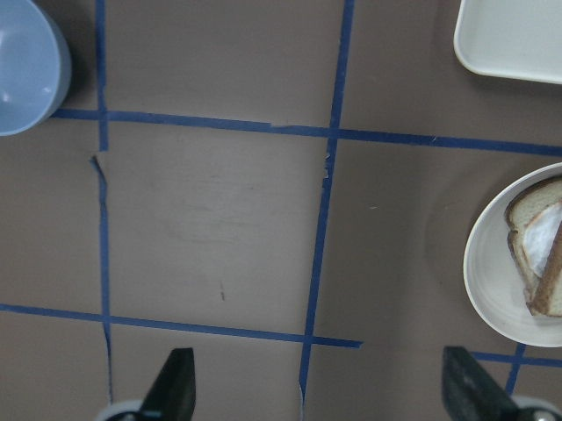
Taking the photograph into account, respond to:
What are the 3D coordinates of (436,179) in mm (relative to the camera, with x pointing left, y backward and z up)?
(-147, -392, 29)

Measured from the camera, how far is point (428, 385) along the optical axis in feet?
1.50

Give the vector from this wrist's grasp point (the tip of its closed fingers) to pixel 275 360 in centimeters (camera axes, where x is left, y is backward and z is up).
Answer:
(2.3, -29.2, -11.0)

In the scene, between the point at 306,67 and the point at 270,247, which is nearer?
the point at 306,67

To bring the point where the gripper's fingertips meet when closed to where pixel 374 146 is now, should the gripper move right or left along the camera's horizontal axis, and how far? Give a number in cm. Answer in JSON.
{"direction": "right", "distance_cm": 7.3}

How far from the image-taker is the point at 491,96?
37.0cm

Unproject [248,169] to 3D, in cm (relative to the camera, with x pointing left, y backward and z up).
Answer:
(3.6, -39.4, 3.9)

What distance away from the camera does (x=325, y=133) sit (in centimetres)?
38.3

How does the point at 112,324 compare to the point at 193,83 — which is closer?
the point at 193,83

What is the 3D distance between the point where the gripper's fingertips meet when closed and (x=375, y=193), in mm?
260

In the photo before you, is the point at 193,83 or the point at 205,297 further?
the point at 205,297

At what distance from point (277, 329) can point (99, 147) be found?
260 millimetres

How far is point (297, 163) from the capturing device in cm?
39.1

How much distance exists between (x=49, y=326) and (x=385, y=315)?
0.37 meters

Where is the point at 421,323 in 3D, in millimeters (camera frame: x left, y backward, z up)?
(-147, -435, -122)

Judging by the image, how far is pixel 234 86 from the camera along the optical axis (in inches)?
14.68

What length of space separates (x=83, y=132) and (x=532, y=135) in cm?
42.3

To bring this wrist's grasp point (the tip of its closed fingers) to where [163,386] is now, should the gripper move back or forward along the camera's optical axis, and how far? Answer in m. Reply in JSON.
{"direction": "back", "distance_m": 0.041}

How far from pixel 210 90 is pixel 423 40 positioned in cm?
19.6

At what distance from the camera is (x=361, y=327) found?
0.44 meters

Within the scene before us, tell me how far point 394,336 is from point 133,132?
0.34 meters

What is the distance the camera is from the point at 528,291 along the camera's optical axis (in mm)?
406

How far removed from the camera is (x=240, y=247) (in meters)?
0.42

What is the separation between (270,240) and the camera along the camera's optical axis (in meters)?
0.41

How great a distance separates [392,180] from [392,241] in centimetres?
6.4
